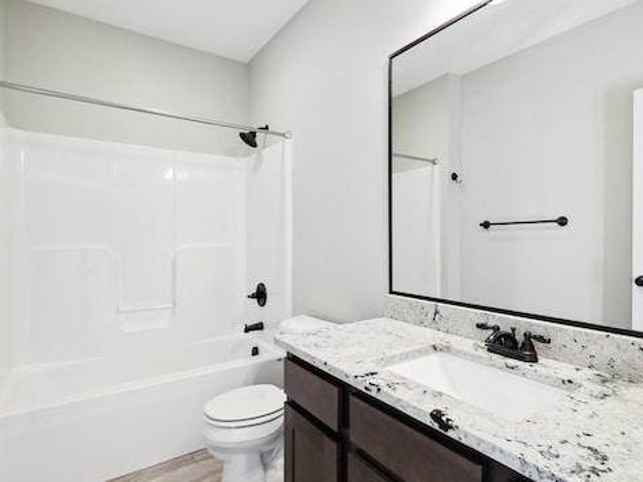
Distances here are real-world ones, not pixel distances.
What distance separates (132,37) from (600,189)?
298cm

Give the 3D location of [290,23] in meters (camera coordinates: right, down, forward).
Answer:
(-0.19, -1.41, 2.43)

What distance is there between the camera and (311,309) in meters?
2.22

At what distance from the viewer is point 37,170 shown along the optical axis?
2.44 m

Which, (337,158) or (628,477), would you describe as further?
(337,158)

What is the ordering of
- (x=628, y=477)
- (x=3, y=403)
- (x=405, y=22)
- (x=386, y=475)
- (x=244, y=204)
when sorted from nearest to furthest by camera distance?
1. (x=628, y=477)
2. (x=386, y=475)
3. (x=405, y=22)
4. (x=3, y=403)
5. (x=244, y=204)

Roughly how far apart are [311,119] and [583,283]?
168 centimetres

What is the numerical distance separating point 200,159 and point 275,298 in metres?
1.24

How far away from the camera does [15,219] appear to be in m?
2.36

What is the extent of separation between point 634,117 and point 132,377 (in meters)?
3.00

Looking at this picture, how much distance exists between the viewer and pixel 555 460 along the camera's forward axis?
1.82 feet

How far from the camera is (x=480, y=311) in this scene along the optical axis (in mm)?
1246

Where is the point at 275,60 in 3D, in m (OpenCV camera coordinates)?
(-0.31, -1.27, 2.63)

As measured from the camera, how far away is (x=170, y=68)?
2.82m

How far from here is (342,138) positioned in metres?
1.96

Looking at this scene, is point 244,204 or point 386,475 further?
point 244,204

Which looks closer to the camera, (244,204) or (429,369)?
(429,369)

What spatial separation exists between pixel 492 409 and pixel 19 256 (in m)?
2.69

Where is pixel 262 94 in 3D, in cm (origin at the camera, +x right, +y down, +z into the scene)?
(-44, -111, 286)

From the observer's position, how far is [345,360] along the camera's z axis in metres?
1.06

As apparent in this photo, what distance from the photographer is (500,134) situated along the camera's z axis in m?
1.22

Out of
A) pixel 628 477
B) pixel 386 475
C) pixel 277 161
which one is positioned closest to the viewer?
pixel 628 477

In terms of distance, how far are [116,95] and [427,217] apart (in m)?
2.34
